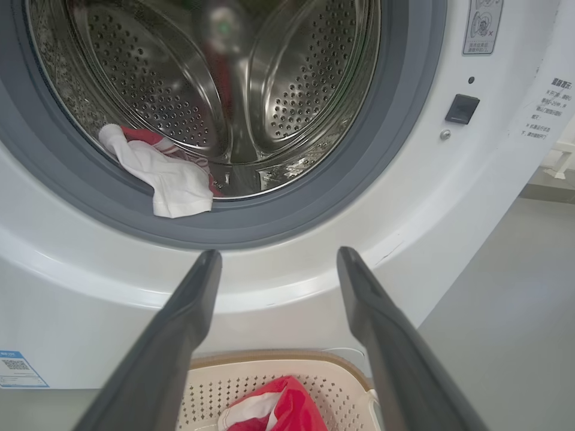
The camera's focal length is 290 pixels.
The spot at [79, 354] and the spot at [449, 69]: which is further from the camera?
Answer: spot at [79, 354]
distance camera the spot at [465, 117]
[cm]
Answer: 23.7
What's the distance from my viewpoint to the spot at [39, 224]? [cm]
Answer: 25.7
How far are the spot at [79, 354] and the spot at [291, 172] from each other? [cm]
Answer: 34.0
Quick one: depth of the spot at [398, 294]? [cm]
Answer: 33.2
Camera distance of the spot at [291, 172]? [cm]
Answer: 33.2
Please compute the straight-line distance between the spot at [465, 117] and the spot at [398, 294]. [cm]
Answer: 19.5
